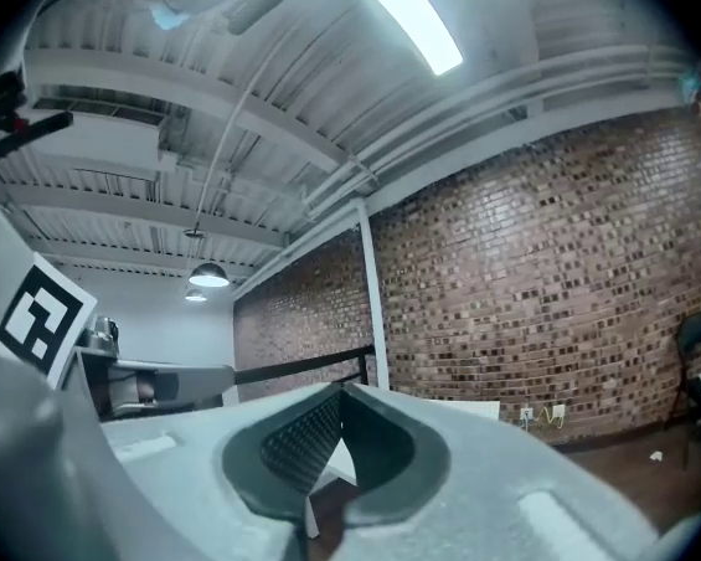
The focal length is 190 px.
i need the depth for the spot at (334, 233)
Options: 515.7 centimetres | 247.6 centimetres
247.6 centimetres
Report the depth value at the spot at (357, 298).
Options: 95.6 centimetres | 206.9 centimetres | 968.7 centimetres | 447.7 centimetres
206.9 centimetres
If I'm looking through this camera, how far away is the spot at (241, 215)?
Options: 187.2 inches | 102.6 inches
102.6 inches
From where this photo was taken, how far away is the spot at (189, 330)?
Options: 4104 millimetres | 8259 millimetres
4104 millimetres
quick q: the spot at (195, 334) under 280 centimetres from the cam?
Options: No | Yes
No
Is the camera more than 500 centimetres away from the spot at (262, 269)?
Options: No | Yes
No
